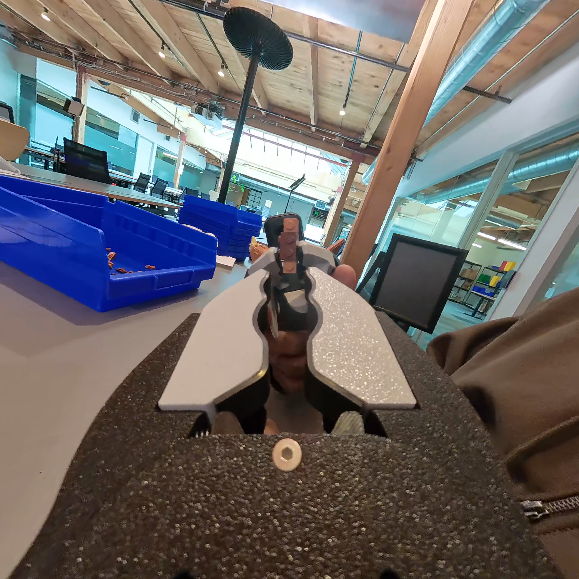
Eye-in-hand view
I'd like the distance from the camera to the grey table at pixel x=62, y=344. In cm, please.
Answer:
23 centimetres
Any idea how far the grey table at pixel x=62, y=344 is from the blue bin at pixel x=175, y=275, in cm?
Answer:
16 centimetres
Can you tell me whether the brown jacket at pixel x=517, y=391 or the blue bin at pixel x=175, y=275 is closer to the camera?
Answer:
the brown jacket
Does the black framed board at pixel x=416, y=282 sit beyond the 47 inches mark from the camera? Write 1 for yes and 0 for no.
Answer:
0
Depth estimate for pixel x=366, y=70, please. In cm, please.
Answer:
361 centimetres
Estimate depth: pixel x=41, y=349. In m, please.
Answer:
0.22 metres
